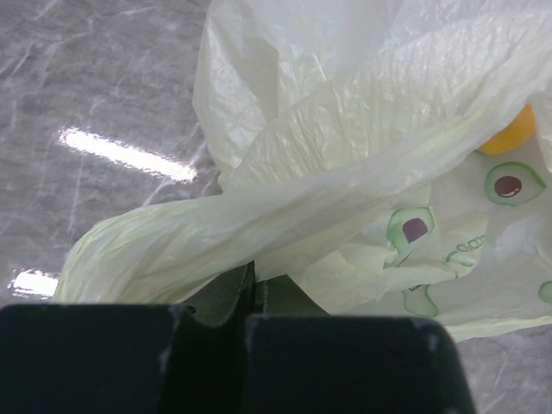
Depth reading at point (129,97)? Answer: 25 centimetres
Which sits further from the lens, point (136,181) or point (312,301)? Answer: Point (136,181)
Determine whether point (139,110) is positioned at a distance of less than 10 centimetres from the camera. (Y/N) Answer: N
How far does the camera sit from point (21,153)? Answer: 23 centimetres
